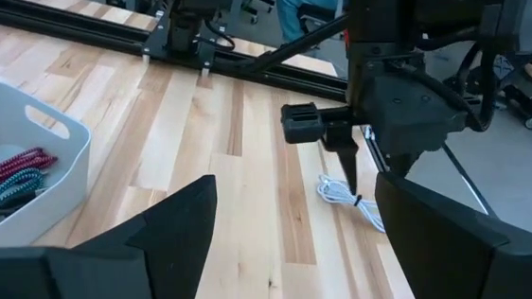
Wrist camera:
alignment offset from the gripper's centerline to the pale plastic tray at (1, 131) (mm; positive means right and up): (-297, -54)
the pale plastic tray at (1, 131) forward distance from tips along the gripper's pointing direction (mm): 208
